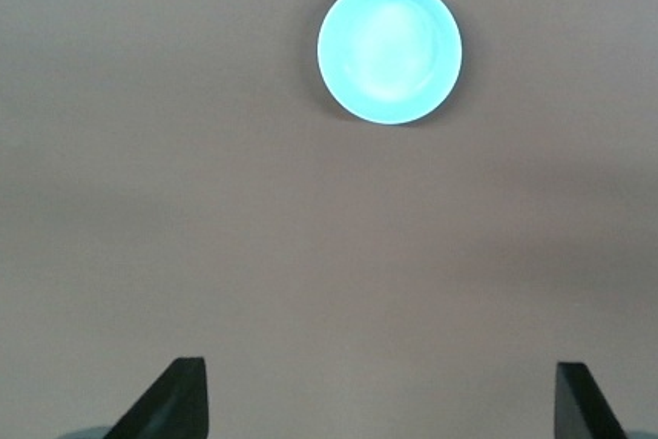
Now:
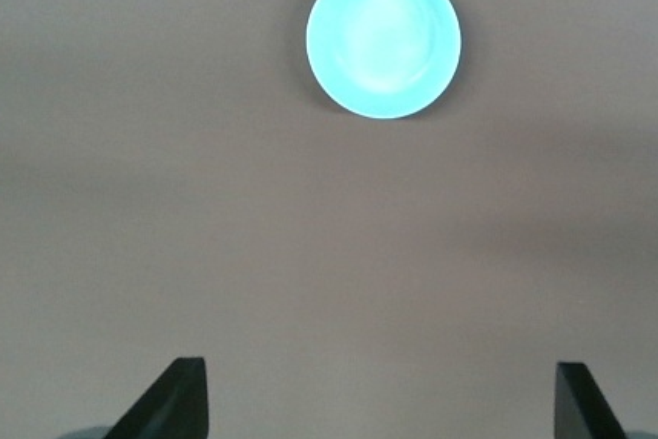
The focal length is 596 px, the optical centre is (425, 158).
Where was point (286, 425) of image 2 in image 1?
[289, 426]
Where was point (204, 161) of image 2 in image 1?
[218, 165]
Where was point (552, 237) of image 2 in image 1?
[548, 240]
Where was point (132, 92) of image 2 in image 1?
[151, 99]
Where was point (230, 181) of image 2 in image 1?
[242, 185]
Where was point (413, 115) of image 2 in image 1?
[416, 122]
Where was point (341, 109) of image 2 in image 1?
[348, 115]
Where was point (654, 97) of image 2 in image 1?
[643, 107]
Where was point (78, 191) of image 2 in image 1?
[97, 192]
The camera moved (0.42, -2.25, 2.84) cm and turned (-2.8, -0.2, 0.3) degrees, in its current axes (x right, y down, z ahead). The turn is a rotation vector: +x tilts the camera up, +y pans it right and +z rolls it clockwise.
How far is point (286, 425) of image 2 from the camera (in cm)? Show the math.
Match in image 1: (289, 426)
Lens distortion: small
Corrected for the turn = (289, 426) rotated by (2.8, 0.2, -0.3) degrees = (295, 392)
Disparity in y = 392 - 425 = -33 px
Pixels from centre = 392 - 158 = 234 px
Depth = (focal length * move down - pixels from centre * move ahead) / disparity = (596 * (-2.25) - 234 * 2.84) / (-33) = (-1341 - 664.56) / (-33) = -2005.56 / (-33) = 60.8 cm
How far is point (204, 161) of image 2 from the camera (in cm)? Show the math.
Match in image 1: (218, 165)
Lens distortion: small
Corrected for the turn = (218, 165) rotated by (2.8, 0.2, -0.3) degrees = (220, 137)
Disparity in y = 137 - 161 = -24 px
Pixels from centre = 137 - 158 = -21 px
Depth = (focal length * move down - pixels from centre * move ahead) / disparity = (596 * (-2.25) - (-21) * 2.84) / (-24) = (-1341 - (-59.64)) / (-24) = -1281.36 / (-24) = 53.4 cm
